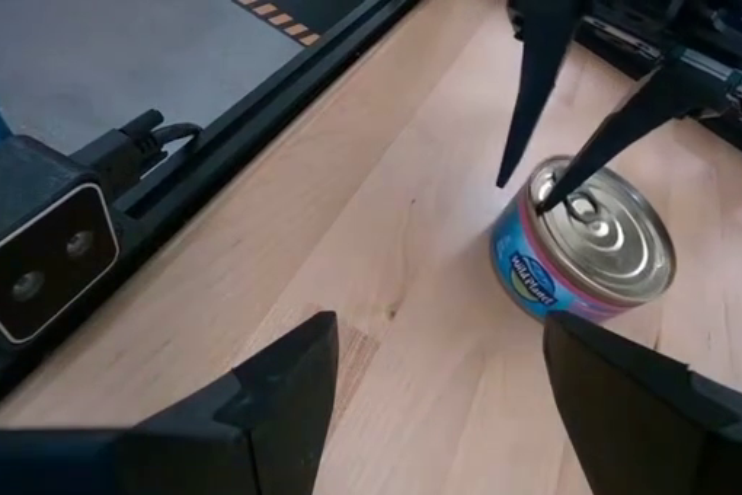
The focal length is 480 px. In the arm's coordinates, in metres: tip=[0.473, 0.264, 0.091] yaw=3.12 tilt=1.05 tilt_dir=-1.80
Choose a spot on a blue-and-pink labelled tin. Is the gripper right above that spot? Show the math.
Blue-and-pink labelled tin: at (584, 248)
Spot straight below the gripper: (342, 446)
Error right in the picture ≈ 0.095 m
Error up in the picture ≈ 0.085 m
Picture right, in the arm's axes = (cos(yaw), sin(yaw)) = (cos(3.12), sin(3.12)) = (-1.000, 0.022)
Picture up, in the arm's axes = (-sin(yaw), cos(yaw)) = (-0.022, -1.000)
Move = error right × picture right + error up × picture up = 0.095 × (-1.000, 0.022) + 0.085 × (-0.022, -1.000) = (-0.097, -0.083) m
Goal = tip + move = (0.473, 0.264) + (-0.097, -0.083) = (0.376, 0.181) m
Length of the move = √((-0.097)² + (-0.083)²) = 0.128 m
Lined up (within 0.02 m)? 0.128 ≥ 0.02, so no
